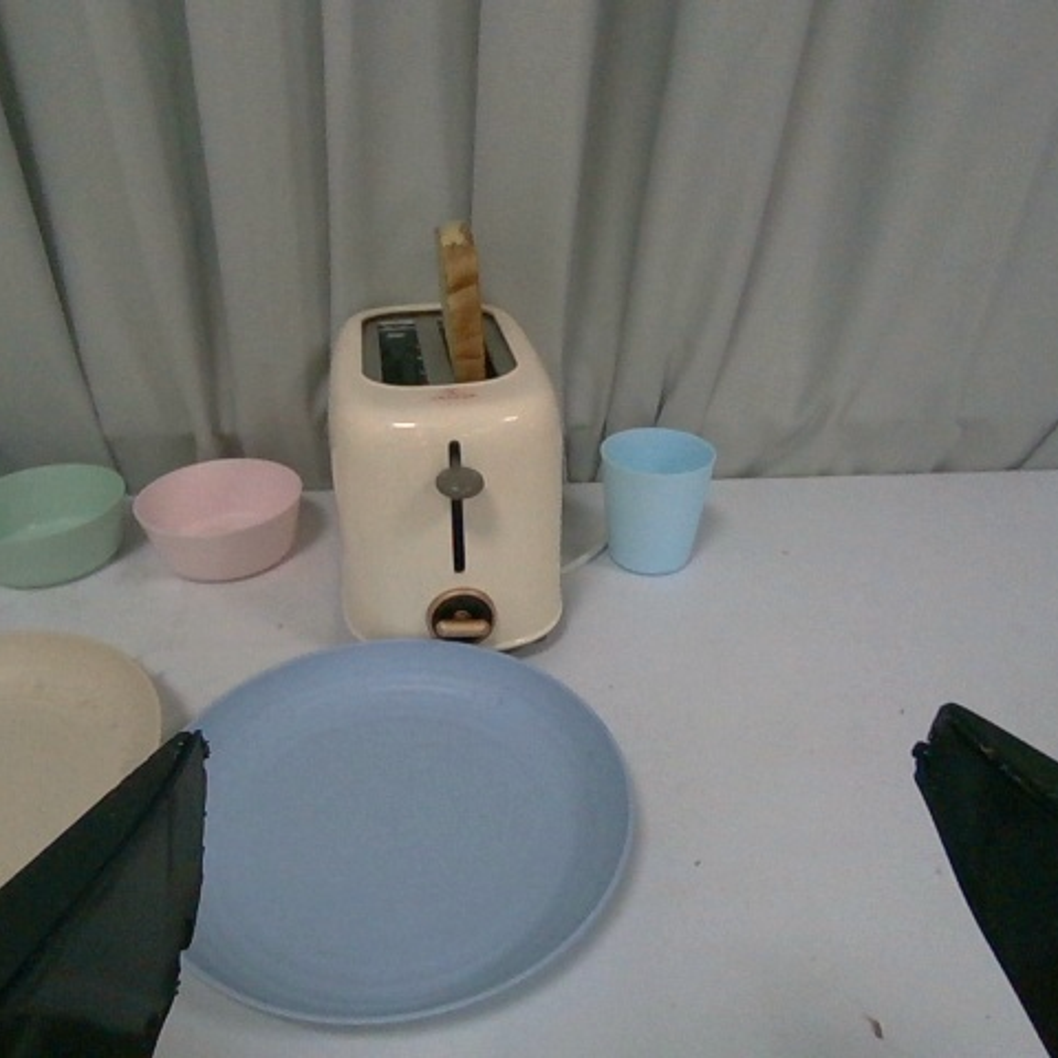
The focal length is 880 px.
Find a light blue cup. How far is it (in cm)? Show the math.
Position in the image: (640, 530)
Opposite edges: (657, 428), (657, 574)
Apparent size = 574 - 428 = 146 px
True size: about 10.4 cm
Distance = focal length * true size / apparent size = 880 * 10.4 / 146 = 62.7 cm
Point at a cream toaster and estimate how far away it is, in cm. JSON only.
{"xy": [448, 468], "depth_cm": 45.4}
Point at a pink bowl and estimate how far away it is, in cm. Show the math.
Position in the image: (223, 508)
Opposite edges: (139, 520), (296, 520)
Apparent size = 296 - 139 = 157 px
True size: about 11.3 cm
Distance = focal length * true size / apparent size = 880 * 11.3 / 157 = 63.3 cm
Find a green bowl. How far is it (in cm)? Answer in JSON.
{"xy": [27, 505], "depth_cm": 66.0}
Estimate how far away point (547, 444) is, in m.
0.476
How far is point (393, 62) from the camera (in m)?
0.543
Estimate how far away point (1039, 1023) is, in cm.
8.2
